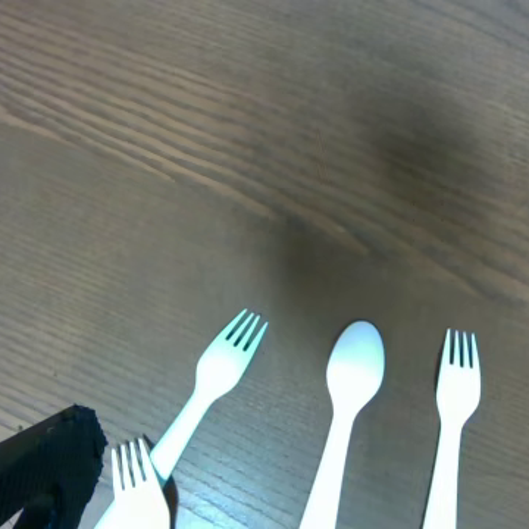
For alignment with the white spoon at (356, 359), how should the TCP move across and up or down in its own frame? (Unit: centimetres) 2.2 cm to the right, 10.3 cm down.
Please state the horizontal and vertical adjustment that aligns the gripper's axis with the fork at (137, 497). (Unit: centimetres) 10.0 cm to the left, 15.8 cm down.
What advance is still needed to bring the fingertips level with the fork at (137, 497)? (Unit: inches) Around 4.2 in.
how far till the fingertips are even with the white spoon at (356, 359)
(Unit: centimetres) Around 16.1 cm.
